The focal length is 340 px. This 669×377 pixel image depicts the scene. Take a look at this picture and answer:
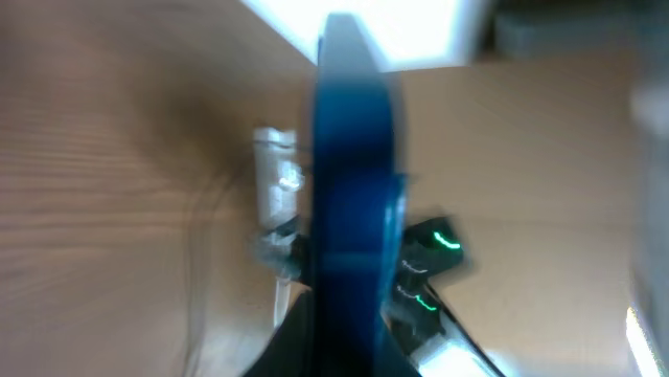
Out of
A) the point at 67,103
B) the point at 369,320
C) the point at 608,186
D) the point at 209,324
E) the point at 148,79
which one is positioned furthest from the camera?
the point at 608,186

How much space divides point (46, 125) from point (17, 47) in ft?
0.19

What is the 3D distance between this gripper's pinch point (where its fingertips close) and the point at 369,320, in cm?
3.6

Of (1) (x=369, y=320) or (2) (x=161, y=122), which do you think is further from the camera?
(2) (x=161, y=122)

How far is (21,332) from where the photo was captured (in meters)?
0.25

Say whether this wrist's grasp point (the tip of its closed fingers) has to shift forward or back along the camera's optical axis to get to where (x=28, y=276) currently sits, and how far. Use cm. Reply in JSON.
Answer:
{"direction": "forward", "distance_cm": 15.8}

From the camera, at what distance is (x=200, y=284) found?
44.6cm

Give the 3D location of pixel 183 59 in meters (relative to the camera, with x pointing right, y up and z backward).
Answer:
(-0.194, 0.163, -0.426)

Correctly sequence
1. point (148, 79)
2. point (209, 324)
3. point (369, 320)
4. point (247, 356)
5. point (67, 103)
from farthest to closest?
point (247, 356) → point (209, 324) → point (148, 79) → point (67, 103) → point (369, 320)

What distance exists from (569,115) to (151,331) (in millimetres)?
961

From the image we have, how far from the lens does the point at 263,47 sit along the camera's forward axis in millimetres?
644

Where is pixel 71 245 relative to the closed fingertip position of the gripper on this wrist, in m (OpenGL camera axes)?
(-0.224, -0.014, -0.189)

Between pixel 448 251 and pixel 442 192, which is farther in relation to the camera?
pixel 442 192

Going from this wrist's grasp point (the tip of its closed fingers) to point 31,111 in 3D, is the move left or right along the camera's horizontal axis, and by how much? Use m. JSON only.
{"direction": "left", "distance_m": 0.234}

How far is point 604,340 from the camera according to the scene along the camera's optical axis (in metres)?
0.84

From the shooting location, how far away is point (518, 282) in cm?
89.4

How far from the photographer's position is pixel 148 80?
37.1 cm

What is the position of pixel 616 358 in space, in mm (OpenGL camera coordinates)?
(694, -422, -838)

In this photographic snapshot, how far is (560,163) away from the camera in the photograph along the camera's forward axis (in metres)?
0.84

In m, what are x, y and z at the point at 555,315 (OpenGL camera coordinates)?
(0.567, -0.329, -0.874)

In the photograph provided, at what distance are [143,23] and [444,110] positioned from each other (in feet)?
2.42

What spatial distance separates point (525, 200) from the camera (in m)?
0.87

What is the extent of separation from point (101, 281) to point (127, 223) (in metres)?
0.06

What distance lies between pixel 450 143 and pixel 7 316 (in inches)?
34.83

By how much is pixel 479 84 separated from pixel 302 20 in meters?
0.49

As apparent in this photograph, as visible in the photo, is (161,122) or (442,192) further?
(442,192)

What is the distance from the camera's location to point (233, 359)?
1.694 ft
